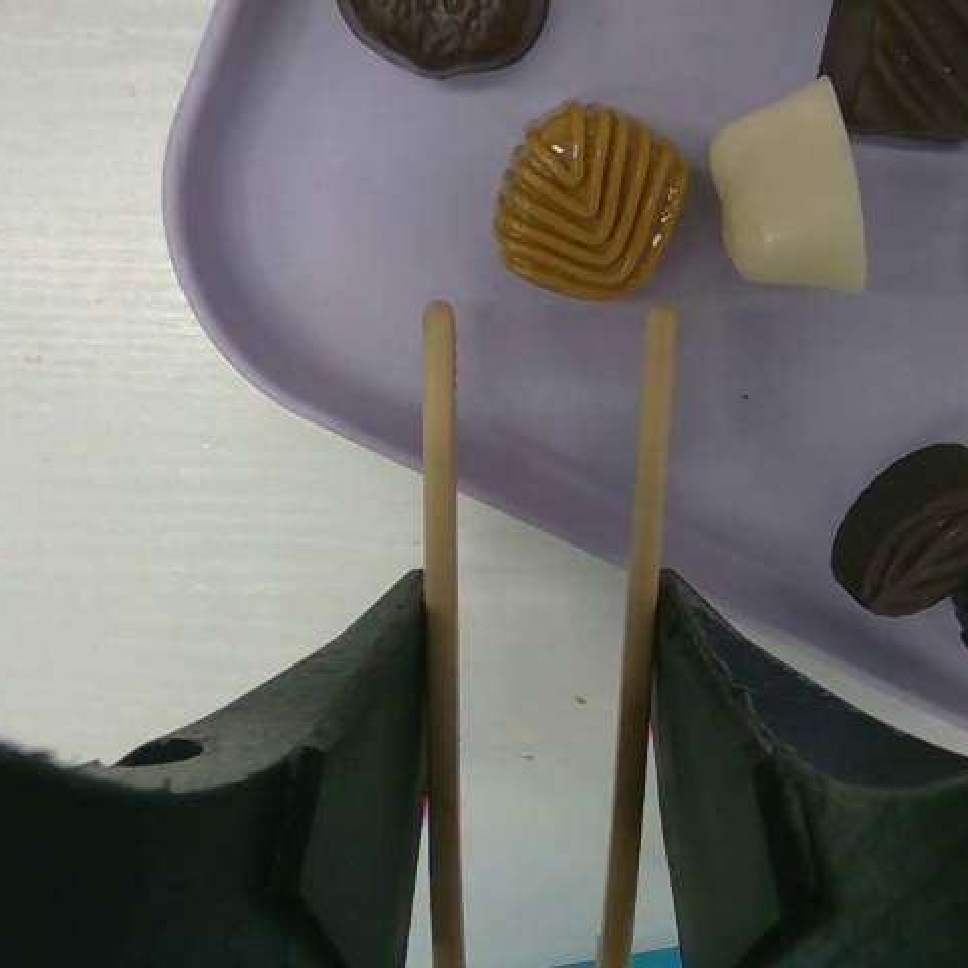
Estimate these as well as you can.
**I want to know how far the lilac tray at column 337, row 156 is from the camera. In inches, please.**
5.4

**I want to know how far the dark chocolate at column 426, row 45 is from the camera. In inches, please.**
4.7

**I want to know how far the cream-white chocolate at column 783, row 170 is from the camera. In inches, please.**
4.7

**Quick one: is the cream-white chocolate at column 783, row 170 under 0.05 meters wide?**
Yes.

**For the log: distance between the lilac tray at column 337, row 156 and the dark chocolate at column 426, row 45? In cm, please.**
2.6

